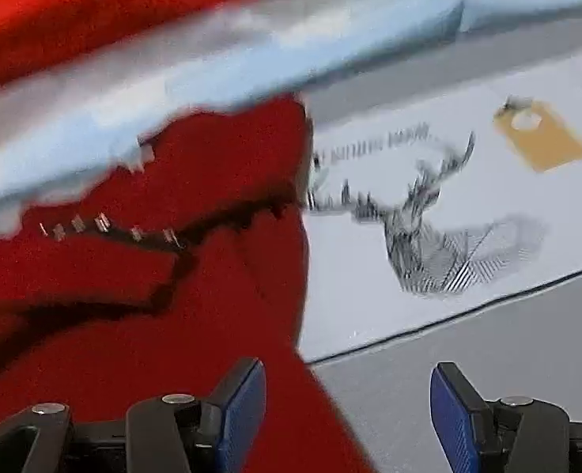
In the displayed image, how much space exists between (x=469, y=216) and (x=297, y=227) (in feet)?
0.480

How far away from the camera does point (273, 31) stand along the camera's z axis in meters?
0.873

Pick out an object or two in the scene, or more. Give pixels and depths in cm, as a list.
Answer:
- light blue sheet (354,28): 79.8 cm

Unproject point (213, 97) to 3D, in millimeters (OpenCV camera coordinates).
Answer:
(-107, -187, 787)

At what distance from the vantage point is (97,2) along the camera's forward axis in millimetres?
809

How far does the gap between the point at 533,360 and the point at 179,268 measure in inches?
11.47

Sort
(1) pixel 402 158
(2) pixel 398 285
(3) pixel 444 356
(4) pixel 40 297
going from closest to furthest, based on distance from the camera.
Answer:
(3) pixel 444 356, (2) pixel 398 285, (4) pixel 40 297, (1) pixel 402 158

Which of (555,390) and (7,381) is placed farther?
(7,381)

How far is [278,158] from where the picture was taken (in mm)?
565

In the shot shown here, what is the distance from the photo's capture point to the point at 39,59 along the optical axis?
2.803ft

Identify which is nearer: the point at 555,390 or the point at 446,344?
the point at 555,390

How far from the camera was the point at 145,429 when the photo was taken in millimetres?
88

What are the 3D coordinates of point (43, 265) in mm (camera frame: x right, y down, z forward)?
(-237, 27, 531)

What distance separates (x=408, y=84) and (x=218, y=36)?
0.338 m

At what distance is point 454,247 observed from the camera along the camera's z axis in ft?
1.467

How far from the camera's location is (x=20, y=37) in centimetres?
82.2

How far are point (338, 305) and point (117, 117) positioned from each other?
0.550m

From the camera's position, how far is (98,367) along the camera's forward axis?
17.75 inches
